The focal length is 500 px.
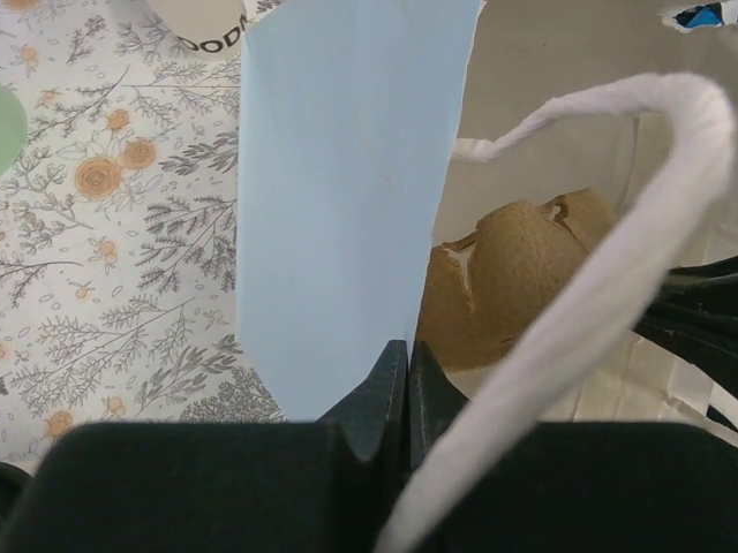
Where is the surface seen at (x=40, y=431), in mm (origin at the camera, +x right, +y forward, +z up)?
(-261, 420, -124)

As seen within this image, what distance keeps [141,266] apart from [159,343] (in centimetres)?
6.9

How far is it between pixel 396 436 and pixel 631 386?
0.193 metres

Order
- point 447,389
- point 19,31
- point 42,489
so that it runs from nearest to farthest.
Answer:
point 42,489 → point 447,389 → point 19,31

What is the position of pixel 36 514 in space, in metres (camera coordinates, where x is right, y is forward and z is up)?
(-0.020, 0.032, -0.015)

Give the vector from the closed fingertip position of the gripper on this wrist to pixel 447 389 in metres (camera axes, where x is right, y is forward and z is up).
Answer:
(0.003, -0.048, -0.003)

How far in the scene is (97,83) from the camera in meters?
0.477

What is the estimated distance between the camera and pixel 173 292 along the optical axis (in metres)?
0.436

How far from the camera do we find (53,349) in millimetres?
433

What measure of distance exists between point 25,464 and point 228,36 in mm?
391

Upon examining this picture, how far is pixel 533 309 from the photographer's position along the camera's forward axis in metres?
0.144

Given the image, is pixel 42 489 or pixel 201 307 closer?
pixel 42 489

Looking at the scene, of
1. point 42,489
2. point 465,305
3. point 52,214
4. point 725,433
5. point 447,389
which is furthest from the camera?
point 52,214

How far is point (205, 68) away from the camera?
475 mm

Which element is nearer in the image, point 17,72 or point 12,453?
point 12,453

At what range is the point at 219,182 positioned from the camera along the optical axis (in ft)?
1.485

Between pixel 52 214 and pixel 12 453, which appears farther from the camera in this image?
pixel 52 214

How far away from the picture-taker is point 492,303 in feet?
0.510

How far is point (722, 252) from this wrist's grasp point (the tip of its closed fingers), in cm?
17.5

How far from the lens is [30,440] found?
16.52 inches

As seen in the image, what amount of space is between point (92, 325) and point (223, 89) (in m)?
0.236

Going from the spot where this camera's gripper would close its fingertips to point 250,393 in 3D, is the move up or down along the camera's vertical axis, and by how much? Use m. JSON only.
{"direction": "down", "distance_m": 0.076}

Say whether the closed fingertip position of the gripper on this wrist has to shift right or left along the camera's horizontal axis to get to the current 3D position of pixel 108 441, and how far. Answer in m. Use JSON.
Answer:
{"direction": "left", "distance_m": 0.031}

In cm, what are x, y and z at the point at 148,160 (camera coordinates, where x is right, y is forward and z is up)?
(-19.4, 46.0, 10.3)

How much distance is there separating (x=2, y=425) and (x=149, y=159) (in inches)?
9.72

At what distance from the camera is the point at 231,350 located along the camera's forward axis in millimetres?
424

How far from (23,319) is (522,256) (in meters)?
0.443
